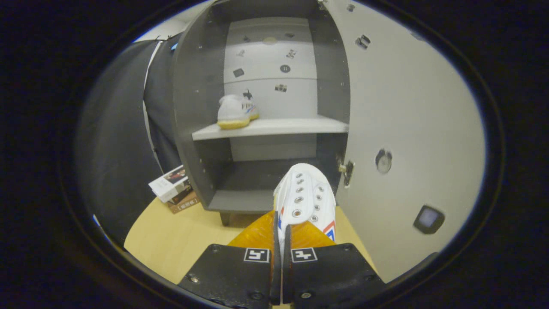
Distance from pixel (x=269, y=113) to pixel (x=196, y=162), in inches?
12.4 inches
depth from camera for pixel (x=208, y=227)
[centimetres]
37.0 centimetres
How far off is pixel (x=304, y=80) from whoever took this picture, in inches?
16.6 inches
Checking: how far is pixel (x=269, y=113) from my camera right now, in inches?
18.7 inches
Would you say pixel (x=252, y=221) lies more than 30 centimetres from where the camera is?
yes
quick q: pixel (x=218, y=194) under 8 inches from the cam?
no
